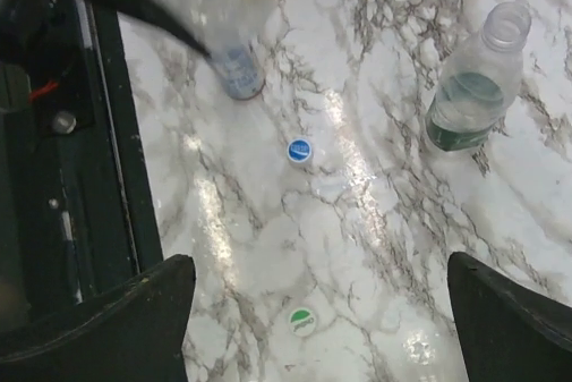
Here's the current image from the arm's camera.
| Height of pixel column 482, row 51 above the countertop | 0.202 m |
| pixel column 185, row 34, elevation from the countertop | 0.303 m |
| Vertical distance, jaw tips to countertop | 0.346 m |
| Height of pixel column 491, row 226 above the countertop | 0.000 m |
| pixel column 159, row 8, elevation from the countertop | 0.317 m |
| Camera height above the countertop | 0.495 m |
